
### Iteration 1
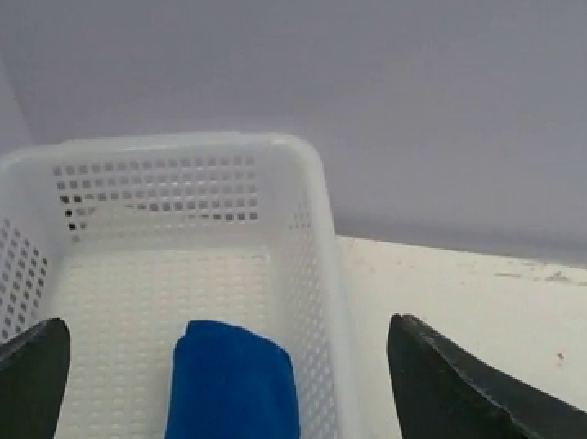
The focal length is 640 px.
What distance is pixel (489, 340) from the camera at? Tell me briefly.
Somewhere near 507 millimetres.
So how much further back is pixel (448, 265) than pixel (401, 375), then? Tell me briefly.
Looks like 415 millimetres.
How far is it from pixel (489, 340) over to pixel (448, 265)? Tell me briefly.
Estimated: 75 millimetres.

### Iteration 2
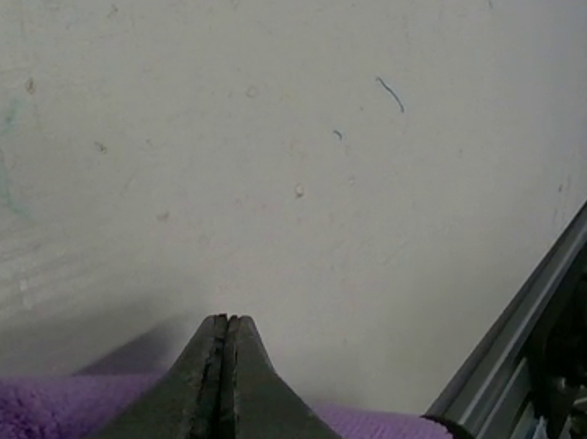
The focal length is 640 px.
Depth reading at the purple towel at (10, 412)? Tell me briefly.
Around 113 millimetres.
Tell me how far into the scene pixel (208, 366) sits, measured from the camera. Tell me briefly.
Somewhere near 109 millimetres.
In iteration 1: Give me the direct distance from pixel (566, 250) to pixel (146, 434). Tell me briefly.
About 383 millimetres, straight-line.
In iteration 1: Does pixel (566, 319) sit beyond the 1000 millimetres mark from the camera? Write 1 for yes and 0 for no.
0
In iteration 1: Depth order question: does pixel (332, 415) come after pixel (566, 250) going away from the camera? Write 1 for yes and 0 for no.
0
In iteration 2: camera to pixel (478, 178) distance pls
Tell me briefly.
Roughly 328 millimetres.
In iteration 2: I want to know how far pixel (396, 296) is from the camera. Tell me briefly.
Looks like 252 millimetres.
